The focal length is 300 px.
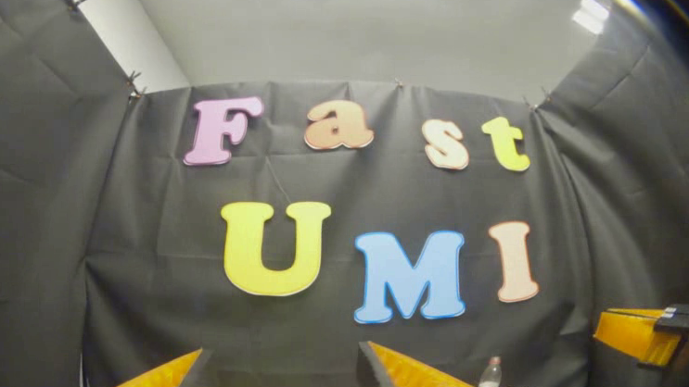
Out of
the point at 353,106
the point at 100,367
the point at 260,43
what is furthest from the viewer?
the point at 260,43

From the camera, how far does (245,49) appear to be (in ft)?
7.36

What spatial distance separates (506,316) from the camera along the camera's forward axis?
0.87 m

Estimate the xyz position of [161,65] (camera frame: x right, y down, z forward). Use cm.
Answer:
(-145.0, -130.7, 195.1)

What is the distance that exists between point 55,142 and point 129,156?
36.2cm

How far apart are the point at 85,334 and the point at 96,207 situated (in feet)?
1.83

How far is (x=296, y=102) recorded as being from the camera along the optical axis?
3.901 feet

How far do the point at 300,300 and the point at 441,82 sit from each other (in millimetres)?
2618

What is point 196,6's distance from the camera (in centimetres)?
171.5

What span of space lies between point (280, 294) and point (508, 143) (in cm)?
122.4

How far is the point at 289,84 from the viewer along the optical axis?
4.087 feet

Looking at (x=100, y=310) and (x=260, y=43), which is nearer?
(x=100, y=310)

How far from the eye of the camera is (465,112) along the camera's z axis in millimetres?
1278

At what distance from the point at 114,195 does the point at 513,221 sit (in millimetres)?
1545

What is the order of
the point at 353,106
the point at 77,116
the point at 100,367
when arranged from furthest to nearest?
the point at 353,106
the point at 77,116
the point at 100,367

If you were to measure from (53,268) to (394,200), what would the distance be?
117.1 centimetres

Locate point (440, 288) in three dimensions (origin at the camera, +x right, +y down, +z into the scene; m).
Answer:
(0.334, 0.342, 0.905)

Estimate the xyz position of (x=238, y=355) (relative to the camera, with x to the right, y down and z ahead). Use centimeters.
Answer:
(-29.9, 56.1, 73.4)

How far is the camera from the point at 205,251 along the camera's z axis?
854 millimetres

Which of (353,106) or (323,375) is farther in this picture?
(353,106)

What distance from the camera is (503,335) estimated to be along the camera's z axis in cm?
83.4

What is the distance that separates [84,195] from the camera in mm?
760

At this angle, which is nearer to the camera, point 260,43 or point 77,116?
point 77,116
